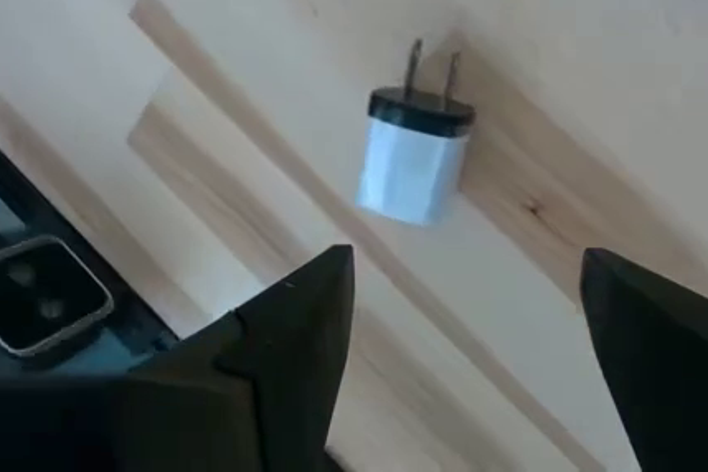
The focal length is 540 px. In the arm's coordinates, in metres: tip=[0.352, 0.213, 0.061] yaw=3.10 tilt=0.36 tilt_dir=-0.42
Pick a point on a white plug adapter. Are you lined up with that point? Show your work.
White plug adapter: at (420, 119)
Where the gripper would land: (520, 189)
Offset right in the picture ≈ -0.024 m
Offset up in the picture ≈ 0.025 m
Picture right, in the arm's axes = (cos(yaw), sin(yaw)) = (cos(3.10), sin(3.10)) = (-0.999, 0.042)
Picture up, in the arm's axes = (-sin(yaw), cos(yaw)) = (-0.042, -0.999)
Move = offset right × picture right + offset up × picture up = -0.024 × (-0.999, 0.042) + 0.025 × (-0.042, -0.999) = (0.023, -0.026) m
Goal = tip + move = (0.352, 0.213) + (0.023, -0.026) = (0.375, 0.187) m
Distance to move = √(0.023² + (-0.026)²) = 0.035 m
Lined up (within 0.02 m)? 0.035 ≥ 0.02, so no
